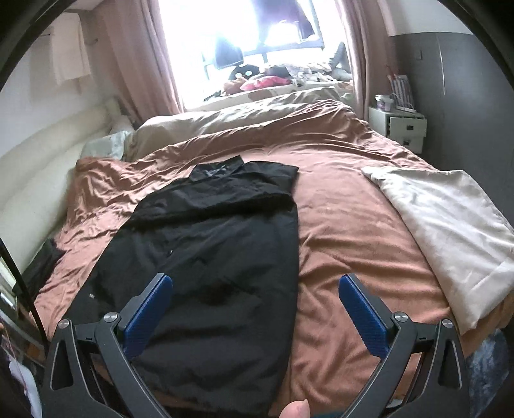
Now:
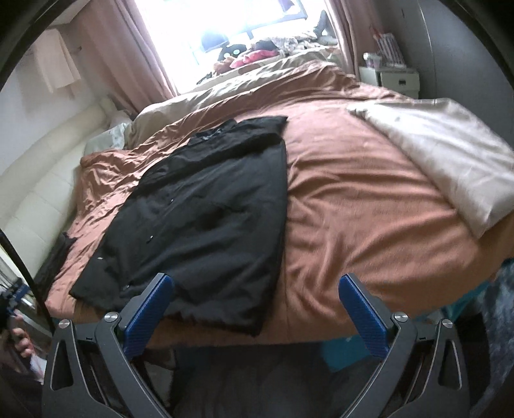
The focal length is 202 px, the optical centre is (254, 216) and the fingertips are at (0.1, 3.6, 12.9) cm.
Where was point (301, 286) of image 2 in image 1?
[305, 380]
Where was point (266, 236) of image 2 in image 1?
[276, 332]
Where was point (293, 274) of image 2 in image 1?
[298, 368]
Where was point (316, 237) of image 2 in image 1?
[322, 334]
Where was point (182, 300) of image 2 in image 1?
[195, 385]
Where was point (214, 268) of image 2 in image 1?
[223, 357]
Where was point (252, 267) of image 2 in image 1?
[262, 364]
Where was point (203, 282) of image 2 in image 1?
[212, 371]
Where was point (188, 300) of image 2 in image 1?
[200, 385]
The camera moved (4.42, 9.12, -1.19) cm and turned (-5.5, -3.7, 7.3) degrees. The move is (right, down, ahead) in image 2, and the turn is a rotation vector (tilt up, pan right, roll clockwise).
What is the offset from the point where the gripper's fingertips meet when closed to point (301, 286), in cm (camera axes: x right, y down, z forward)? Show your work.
In image 1: (305, 380)
Lens distortion: too large to triangulate
Estimated depth ≈ 19.8 cm
Right of the camera ≈ 5.0 cm
Down from the camera ≈ 7.3 cm
Offset = (right, down, depth) − fingertips = (5.0, 7.3, 19.8) − (0.1, 3.6, 12.9) = (4.9, 3.7, 6.9) cm
Between the fingers? no
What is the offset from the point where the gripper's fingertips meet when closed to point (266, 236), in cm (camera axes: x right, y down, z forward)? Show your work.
In image 1: (276, 332)
Lens distortion: too large to triangulate
Estimated depth ≈ 24.1 cm
Right of the camera = (x − centre x) × depth / focal length = (266 − 254) × 24.1 / 202 = 1.4 cm
Down from the camera = (y − centre y) × depth / focal length = (236 − 216) × 24.1 / 202 = 2.4 cm
Offset = (right, down, depth) − fingertips = (1.4, 2.4, 24.1) − (0.1, 3.6, 12.9) = (1.3, -1.2, 11.2) cm
Between the fingers? no
